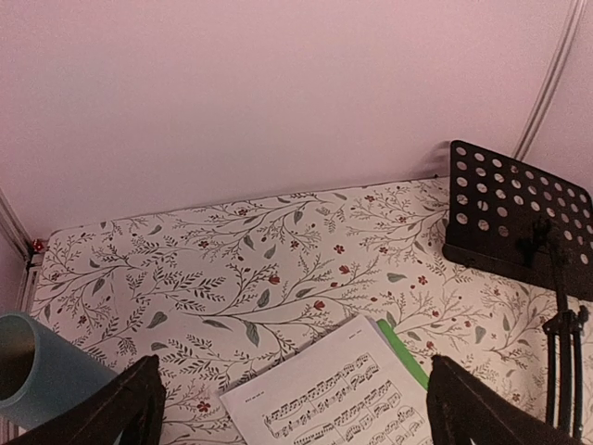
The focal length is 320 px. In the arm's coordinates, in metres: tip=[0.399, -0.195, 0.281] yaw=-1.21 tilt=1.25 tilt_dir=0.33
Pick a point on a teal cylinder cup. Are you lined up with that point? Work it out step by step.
Teal cylinder cup: at (48, 375)
Spot straight below the gripper: below the image
Offset right in the image ≈ -0.144 m
Offset up in the image ≈ 0.000 m
Image right, in the arm's axes = (cos(yaw), sin(yaw)) = (cos(-1.21), sin(-1.21)) = (0.353, -0.936)
Image up, in the arm's axes = (-sin(yaw), cos(yaw)) = (0.936, 0.353)
Move = offset right · image right + offset up · image up = -0.144 · (0.353, -0.936) + 0.000 · (0.936, 0.353) = (-0.051, 0.135) m
New position = tip + move = (0.399, -0.195) + (-0.051, 0.135) = (0.348, -0.060) m
Distance to move = √((-0.051)² + 0.135²) = 0.144 m
Lined up (within 0.02 m)? 0.144 ≥ 0.02, so no
